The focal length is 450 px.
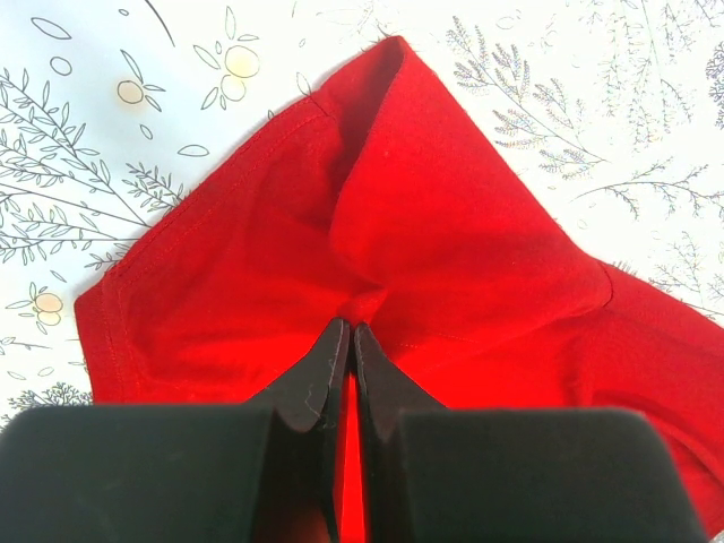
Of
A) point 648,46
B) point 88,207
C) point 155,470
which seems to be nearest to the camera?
point 155,470

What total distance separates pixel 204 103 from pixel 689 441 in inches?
14.84

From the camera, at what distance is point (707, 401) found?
30.0 centimetres

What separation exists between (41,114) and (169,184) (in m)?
0.048

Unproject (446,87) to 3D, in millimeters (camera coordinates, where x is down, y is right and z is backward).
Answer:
(-79, 39, -185)

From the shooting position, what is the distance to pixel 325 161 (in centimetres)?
18.5

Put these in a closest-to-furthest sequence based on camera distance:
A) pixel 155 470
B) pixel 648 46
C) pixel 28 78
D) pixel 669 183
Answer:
pixel 155 470, pixel 28 78, pixel 648 46, pixel 669 183

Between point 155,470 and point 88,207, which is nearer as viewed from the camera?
point 155,470

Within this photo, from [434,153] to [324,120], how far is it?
1.96 inches

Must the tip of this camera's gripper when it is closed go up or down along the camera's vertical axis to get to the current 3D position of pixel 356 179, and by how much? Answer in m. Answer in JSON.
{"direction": "up", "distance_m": 0.059}

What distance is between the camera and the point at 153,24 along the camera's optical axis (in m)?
0.153

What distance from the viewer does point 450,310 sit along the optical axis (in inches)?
8.91

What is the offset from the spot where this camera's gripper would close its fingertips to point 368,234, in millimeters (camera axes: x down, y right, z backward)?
(-37, 8, -54)

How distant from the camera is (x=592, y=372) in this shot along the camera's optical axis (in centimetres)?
27.9

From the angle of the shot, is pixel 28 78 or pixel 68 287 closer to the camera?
pixel 28 78

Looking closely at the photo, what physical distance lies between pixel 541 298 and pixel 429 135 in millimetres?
109

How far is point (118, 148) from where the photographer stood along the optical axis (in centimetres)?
16.9

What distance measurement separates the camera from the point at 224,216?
18.7 centimetres

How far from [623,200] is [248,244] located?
200 mm

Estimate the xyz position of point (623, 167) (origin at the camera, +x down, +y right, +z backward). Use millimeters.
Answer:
(-56, 141, -229)

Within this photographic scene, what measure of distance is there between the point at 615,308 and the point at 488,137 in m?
0.137

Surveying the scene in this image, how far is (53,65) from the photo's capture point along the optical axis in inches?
5.97

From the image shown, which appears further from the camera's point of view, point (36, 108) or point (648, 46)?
point (648, 46)

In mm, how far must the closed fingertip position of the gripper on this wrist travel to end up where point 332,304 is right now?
63

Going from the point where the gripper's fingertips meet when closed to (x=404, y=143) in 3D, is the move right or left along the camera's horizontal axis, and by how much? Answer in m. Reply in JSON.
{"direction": "right", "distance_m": 0.023}

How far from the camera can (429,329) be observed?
0.755ft

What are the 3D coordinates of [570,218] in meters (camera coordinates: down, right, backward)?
(-0.030, 0.116, -0.236)
